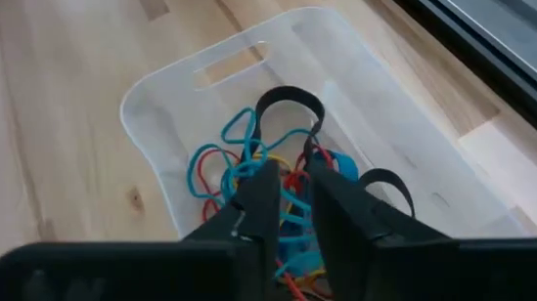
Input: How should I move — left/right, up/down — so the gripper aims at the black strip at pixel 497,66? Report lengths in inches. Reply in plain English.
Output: Correction is 6.3 in to the right and 0.5 in up.
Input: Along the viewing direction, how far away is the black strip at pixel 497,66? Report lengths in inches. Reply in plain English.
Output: The black strip at pixel 497,66 sits about 9.3 in away.
